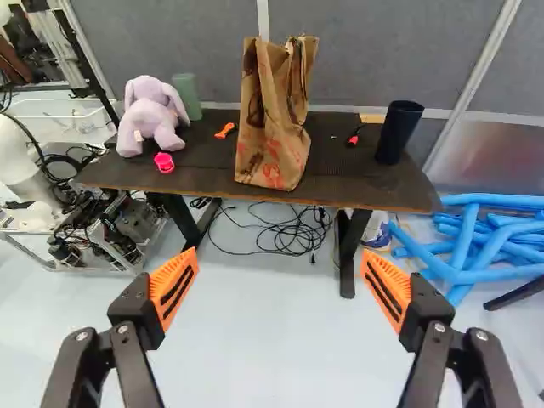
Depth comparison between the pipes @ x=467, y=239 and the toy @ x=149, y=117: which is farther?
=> The pipes, I'd say.
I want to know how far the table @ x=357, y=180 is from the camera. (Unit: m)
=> About 0.599 m.
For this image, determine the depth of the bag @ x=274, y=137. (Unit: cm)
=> The camera is 44.5 cm from the bag @ x=274, y=137.
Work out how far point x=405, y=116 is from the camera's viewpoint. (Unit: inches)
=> Looks like 20.8 in.
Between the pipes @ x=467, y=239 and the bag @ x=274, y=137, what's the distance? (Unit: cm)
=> Straight line: 116.2 cm.
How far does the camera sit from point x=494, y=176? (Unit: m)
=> The depth is 1.063 m.
